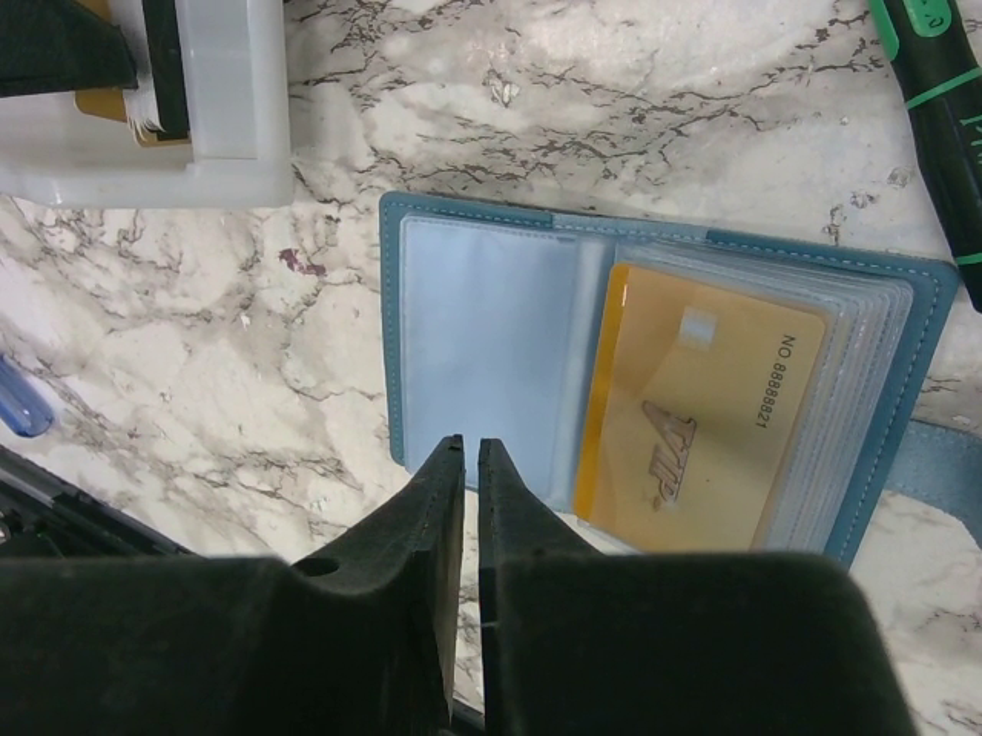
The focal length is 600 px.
- How far left or right of the fingertips is the green-black pen? Roughly is fine.
- Maybe 9 centimeters to the right.
- How far left or right of the fingertips is the yellow credit card seen at (703,368)? Roughly is fine.
- Maybe 6 centimeters to the right.
- you're the gripper. is the card holder seen at (496,292) less than 10 centimeters from your fingertips? True or false?
- true
- If the hand keeps moving straight where it points, how far until the fingertips are level with the green-black pen? Roughly is fine.
- Roughly 5 centimeters ahead of the tips.
- Still short of the yellow credit card seen at (703,368) after the jaws advance 3 centimeters straight ahead? True or false?
- false
